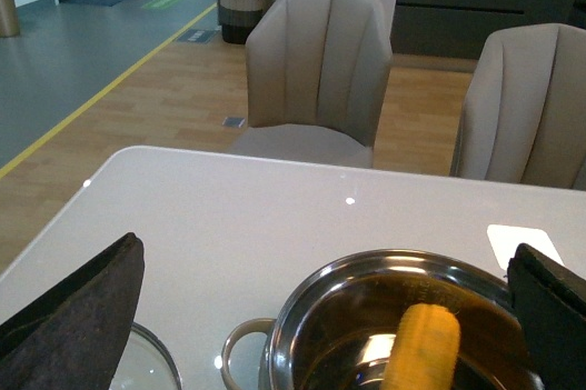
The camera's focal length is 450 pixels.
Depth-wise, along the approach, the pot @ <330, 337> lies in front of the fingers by 18cm.
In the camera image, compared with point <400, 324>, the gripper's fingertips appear higher.
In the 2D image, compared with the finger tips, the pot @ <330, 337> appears lower.
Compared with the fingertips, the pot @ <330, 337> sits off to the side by 3cm to the right.
